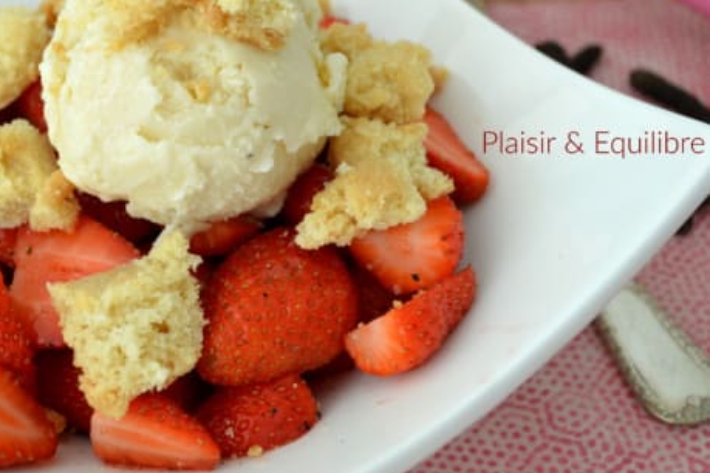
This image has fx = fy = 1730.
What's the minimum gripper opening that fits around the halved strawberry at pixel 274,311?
1 in
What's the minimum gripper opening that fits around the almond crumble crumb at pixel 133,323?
1 in
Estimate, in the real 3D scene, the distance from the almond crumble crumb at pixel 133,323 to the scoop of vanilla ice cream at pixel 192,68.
2 in
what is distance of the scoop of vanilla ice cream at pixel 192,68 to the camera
12 in
